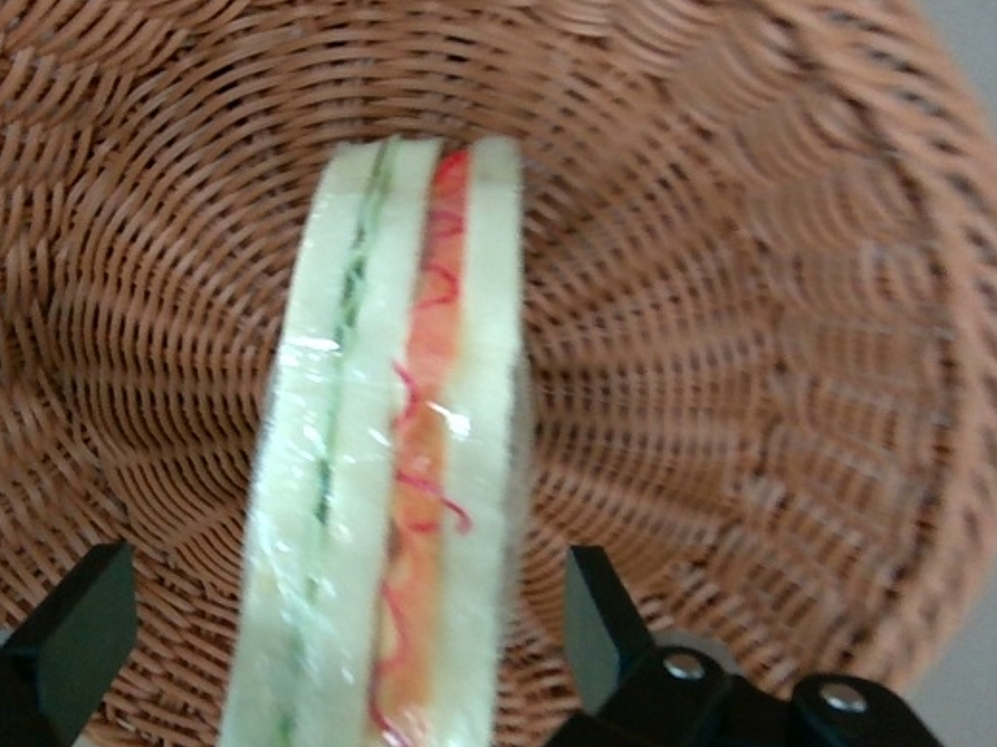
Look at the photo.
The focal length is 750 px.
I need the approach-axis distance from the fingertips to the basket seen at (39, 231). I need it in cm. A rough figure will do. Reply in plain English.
Counting only the direction the gripper points, the basket seen at (39, 231) is ahead of the jaw tips by 7 centimetres.
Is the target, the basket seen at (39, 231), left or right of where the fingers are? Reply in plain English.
The basket seen at (39, 231) lies to the gripper's left.
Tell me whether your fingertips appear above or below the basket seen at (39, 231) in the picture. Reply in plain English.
In the picture, the fingertips are below the basket seen at (39, 231).
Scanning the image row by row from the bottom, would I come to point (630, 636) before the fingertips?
Yes.
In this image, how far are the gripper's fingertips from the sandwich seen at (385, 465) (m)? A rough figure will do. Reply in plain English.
The sandwich seen at (385, 465) sits 0.04 metres from the gripper's fingertips.
